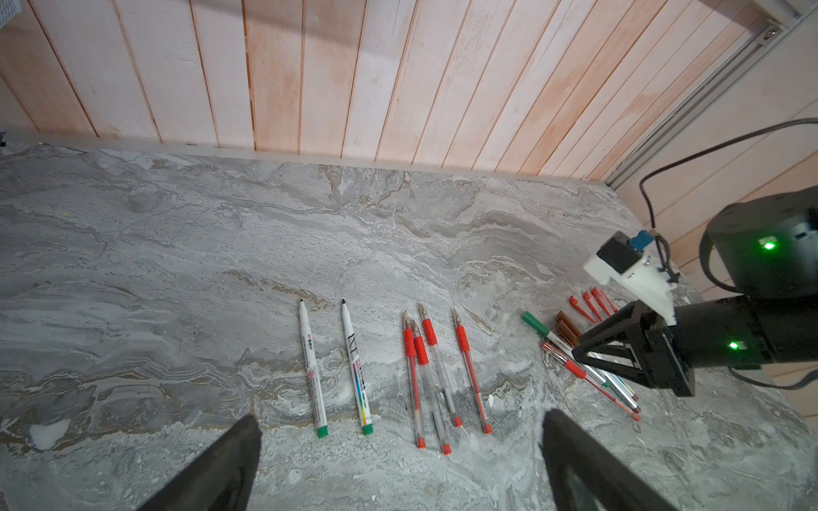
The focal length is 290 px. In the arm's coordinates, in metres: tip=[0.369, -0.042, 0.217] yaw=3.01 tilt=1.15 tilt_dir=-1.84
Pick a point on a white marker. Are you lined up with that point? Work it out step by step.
White marker: pixel (362, 401)
Going straight down, the gripper lands at: (331, 477)
Offset right in the image ≈ 0.021 m
Offset up in the image ≈ 0.056 m
Image right, in the arm's axes = (cos(yaw), sin(yaw)) = (cos(3.01), sin(3.01)) = (-0.991, 0.131)
Image up, in the arm's axes = (-sin(yaw), cos(yaw)) = (-0.131, -0.991)
Move = offset right × image right + offset up × image up = 0.021 × (-0.991, 0.131) + 0.056 × (-0.131, -0.991) = (-0.028, -0.053) m
New position = tip + move = (0.369, -0.042) + (-0.028, -0.053) = (0.341, -0.095) m
Distance to move = √((-0.028)² + (-0.053)²) = 0.060 m
Lined up (within 0.02 m)? 0.060 ≥ 0.02, so no
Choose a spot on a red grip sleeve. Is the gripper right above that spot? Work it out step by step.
Red grip sleeve: pixel (427, 322)
Going straight down, the gripper lands at: (331, 477)
Offset right in the image ≈ 0.096 m
Offset up in the image ≈ 0.147 m
Image right, in the arm's axes = (cos(yaw), sin(yaw)) = (cos(3.01), sin(3.01)) = (-0.991, 0.131)
Image up, in the arm's axes = (-sin(yaw), cos(yaw)) = (-0.131, -0.991)
Move = offset right × image right + offset up × image up = 0.096 × (-0.991, 0.131) + 0.147 × (-0.131, -0.991) = (-0.114, -0.133) m
New position = tip + move = (0.369, -0.042) + (-0.114, -0.133) = (0.255, -0.175) m
Distance to move = √((-0.114)² + (-0.133)²) = 0.175 m
Lined up (within 0.02 m)? 0.175 ≥ 0.02, so no
